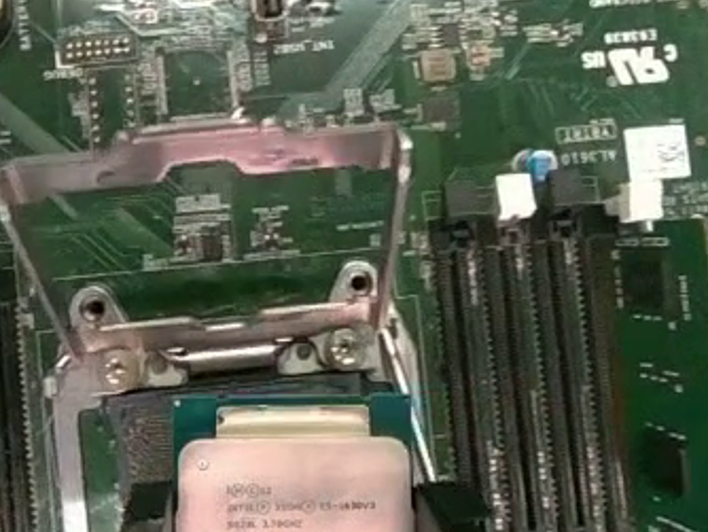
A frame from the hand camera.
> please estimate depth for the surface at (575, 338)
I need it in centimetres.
approx. 18.2 cm
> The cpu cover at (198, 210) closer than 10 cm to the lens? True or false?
false
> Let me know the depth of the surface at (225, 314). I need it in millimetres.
approx. 175 mm
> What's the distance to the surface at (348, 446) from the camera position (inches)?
approx. 6.3 in
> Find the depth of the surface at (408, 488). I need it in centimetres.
approx. 16.0 cm
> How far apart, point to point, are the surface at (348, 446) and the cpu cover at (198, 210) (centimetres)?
approx. 5.7 cm
